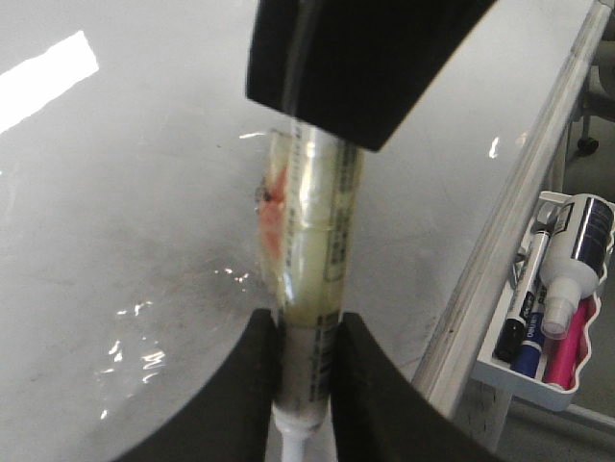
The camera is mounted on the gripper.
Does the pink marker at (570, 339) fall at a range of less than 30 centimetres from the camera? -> no
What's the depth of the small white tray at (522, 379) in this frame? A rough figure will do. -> 34 centimetres
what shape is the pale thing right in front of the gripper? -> long and narrow
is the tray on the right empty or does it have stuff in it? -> it has stuff in it
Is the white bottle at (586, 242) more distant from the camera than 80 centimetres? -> no
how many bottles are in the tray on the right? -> there's one bottle in the tray.
